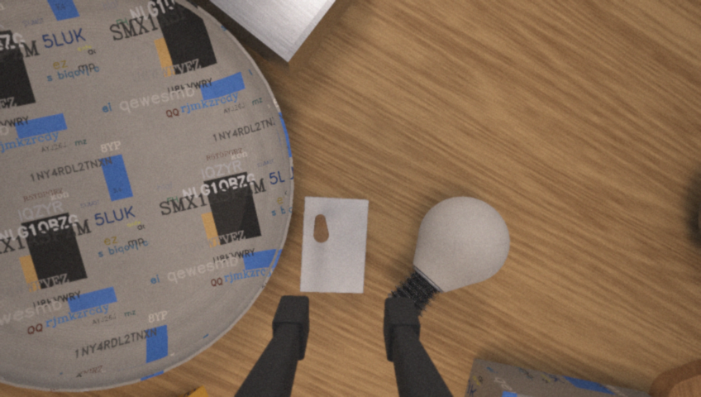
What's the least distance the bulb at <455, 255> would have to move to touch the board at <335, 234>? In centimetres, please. 1.7
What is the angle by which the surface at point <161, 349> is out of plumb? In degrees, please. 59
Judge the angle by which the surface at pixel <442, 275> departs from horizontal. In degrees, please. 31
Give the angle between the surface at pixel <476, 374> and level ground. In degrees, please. 90
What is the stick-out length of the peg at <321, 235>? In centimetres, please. 6.6
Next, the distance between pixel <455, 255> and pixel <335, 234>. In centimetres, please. 7.6
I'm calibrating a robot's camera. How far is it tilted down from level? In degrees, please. 84
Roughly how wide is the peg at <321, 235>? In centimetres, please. 0.7
